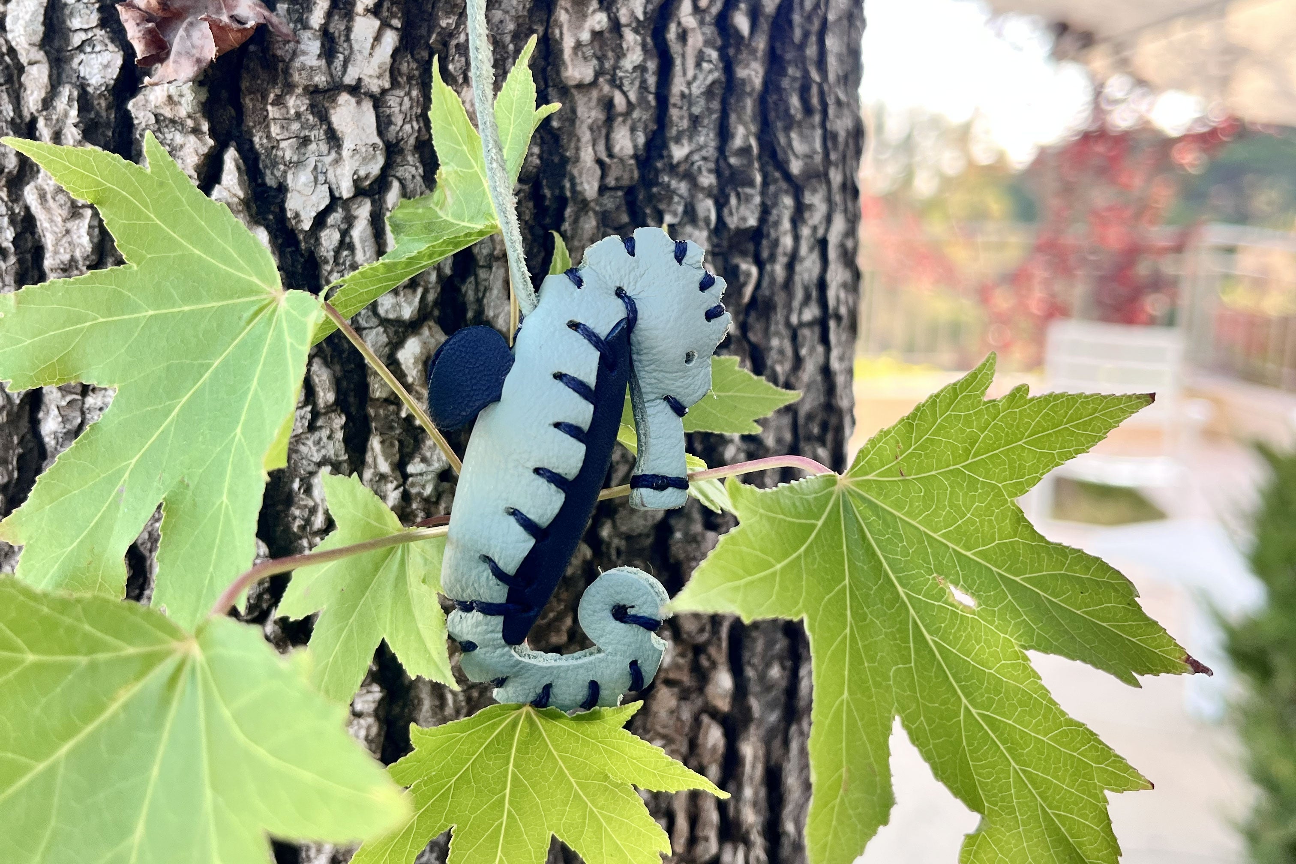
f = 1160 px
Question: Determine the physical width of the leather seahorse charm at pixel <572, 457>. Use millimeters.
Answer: 57 mm.

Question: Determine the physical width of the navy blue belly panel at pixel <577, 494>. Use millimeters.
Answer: 15 mm.

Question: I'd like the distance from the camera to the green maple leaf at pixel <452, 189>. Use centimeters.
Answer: 28.0 cm.

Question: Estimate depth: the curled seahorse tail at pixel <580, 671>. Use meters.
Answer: 0.261 m.

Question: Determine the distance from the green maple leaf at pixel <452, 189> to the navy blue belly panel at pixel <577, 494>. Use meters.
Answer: 0.085 m.

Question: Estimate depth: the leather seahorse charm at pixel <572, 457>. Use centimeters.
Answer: 24.1 cm.

